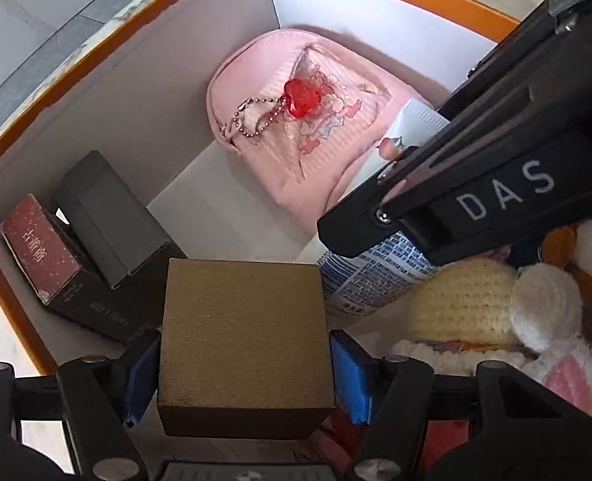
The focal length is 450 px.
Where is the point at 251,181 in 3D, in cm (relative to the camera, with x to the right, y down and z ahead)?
(-2.7, -3.6, 26.8)

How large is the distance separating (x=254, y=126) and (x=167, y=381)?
13.2 centimetres

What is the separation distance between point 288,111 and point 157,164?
0.093 metres

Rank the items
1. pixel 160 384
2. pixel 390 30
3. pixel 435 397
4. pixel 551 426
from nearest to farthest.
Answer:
pixel 551 426
pixel 435 397
pixel 160 384
pixel 390 30

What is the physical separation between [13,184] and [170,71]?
104 mm

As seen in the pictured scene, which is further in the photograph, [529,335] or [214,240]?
[214,240]

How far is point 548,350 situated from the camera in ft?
0.423

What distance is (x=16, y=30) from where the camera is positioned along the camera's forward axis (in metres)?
0.994

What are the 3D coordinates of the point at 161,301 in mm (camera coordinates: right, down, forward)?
(-65, 30, 209)

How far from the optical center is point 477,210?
2.61 inches

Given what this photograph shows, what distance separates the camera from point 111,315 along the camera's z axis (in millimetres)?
197

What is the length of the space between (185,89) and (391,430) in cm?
22.3

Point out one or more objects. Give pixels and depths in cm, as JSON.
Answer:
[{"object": "dark grey box", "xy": [109, 218], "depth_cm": 18.5}, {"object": "red carton", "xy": [40, 247], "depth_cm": 16.7}, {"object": "gold-brown box", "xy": [246, 343], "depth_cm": 13.7}]

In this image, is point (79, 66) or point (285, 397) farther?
point (79, 66)

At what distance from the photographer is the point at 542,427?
0.066 metres

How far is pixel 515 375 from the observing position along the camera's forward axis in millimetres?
89

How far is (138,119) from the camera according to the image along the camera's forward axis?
22.7cm

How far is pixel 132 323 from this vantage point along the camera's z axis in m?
0.214
